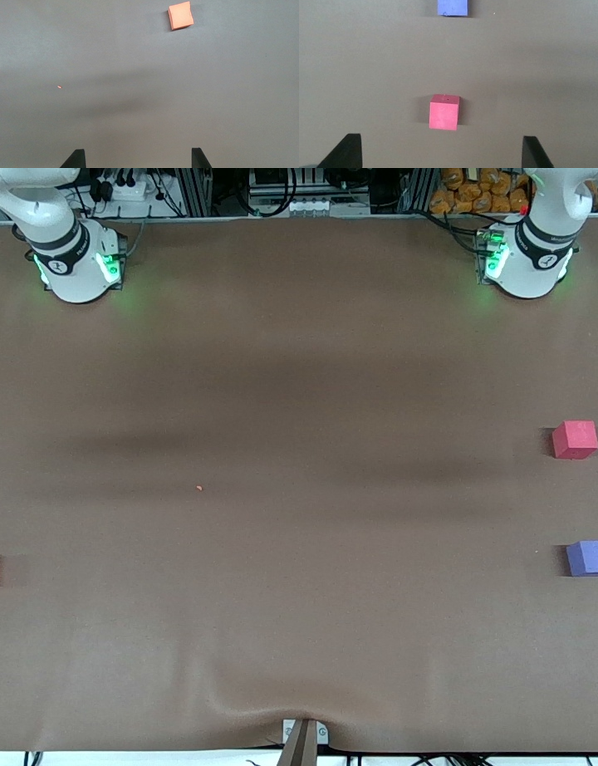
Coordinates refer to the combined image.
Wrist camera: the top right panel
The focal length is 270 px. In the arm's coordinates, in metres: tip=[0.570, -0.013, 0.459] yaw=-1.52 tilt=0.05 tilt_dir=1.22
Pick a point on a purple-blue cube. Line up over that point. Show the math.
Purple-blue cube: pixel (452, 2)
Spot straight below the gripper: (464, 61)
Error right in the picture ~ -0.019 m
Error up in the picture ~ 0.128 m
Picture right, in the arm's axes = (cos(yaw), sin(yaw)) = (cos(-1.52), sin(-1.52)) = (0.051, -0.999)
Picture up, in the arm's axes = (-sin(yaw), cos(yaw)) = (0.999, 0.051)
Move = error right * picture right + error up * picture up = -0.019 * (0.051, -0.999) + 0.128 * (0.999, 0.051) = (0.127, 0.026) m
New position = tip + move = (0.570, -0.013) + (0.127, 0.026) = (0.697, 0.013) m
Distance to move = sqrt(0.127**2 + 0.026**2) = 0.130 m
Lined up already (within 0.02 m)? 0.130 >= 0.02, so no
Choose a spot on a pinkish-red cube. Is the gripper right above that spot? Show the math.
Pinkish-red cube: pixel (443, 111)
Spot straight below the gripper: (464, 61)
Error right in the picture ~ -0.044 m
Error up in the picture ~ -0.099 m
Picture right, in the arm's axes = (cos(yaw), sin(yaw)) = (cos(-1.52), sin(-1.52)) = (0.051, -0.999)
Picture up, in the arm's axes = (-sin(yaw), cos(yaw)) = (0.999, 0.051)
Move = error right * picture right + error up * picture up = -0.044 * (0.051, -0.999) + (-0.099) * (0.999, 0.051) = (-0.101, 0.039) m
New position = tip + move = (0.570, -0.013) + (-0.101, 0.039) = (0.469, 0.026) m
Distance to move = sqrt((-0.101)**2 + 0.039**2) = 0.108 m
Lined up (within 0.02 m)? 0.108 >= 0.02, so no
